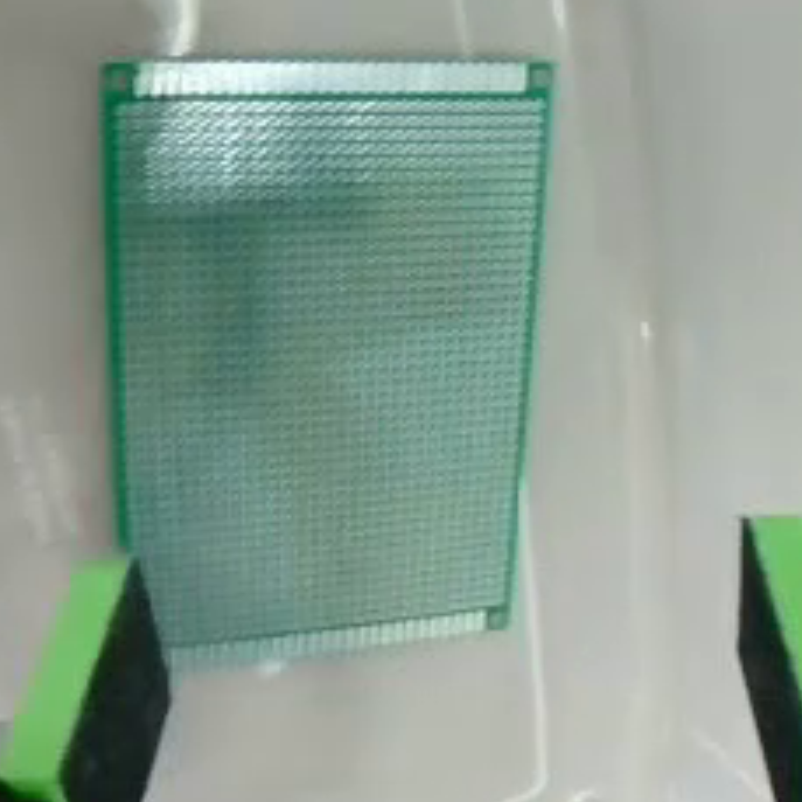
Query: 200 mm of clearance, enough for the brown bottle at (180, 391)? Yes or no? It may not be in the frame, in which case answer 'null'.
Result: null
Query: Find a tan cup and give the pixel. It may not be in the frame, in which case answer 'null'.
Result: null
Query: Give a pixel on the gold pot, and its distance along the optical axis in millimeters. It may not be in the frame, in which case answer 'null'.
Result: null
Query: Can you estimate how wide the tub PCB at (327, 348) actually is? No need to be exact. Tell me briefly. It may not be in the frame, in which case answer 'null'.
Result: 81 mm, roughly.
